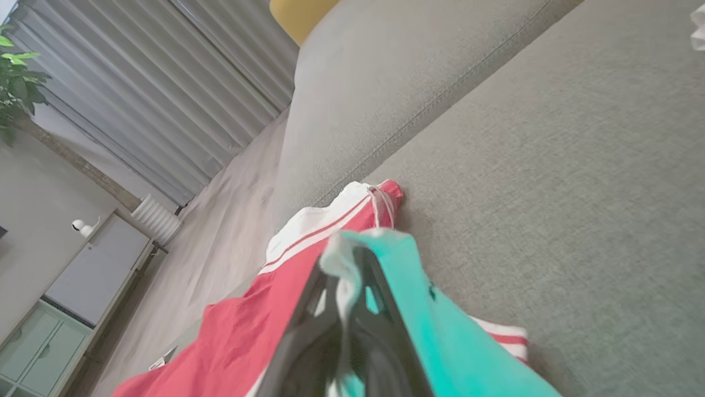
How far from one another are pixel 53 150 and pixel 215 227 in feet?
5.29

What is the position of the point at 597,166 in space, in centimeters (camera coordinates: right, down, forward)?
(12.2, -1.6, 20.8)

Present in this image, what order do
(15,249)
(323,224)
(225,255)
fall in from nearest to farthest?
(323,224)
(225,255)
(15,249)

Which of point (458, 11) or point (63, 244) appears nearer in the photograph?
point (458, 11)

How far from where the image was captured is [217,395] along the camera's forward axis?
29.3 centimetres

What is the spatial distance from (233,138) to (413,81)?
3.46 metres

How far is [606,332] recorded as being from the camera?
0.492 feet

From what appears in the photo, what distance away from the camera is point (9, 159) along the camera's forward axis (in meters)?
2.77

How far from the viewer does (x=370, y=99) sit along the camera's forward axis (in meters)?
0.64

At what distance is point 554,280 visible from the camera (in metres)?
0.18

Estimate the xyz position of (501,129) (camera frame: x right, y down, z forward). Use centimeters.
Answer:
(10.4, -4.7, 29.2)

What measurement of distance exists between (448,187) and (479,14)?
410 millimetres

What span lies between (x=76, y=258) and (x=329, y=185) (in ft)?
7.99

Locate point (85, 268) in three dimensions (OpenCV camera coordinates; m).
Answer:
(-1.604, 0.416, 2.381)

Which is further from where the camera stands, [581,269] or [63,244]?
[63,244]

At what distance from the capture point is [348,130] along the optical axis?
0.64m

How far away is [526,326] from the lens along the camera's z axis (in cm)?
17.2

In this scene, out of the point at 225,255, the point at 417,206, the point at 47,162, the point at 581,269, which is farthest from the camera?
the point at 47,162

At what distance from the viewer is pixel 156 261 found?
307.4 cm

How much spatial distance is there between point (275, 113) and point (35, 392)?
8.816ft

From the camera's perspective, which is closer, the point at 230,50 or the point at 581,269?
the point at 581,269

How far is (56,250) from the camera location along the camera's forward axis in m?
2.60

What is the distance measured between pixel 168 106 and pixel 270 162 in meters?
1.57
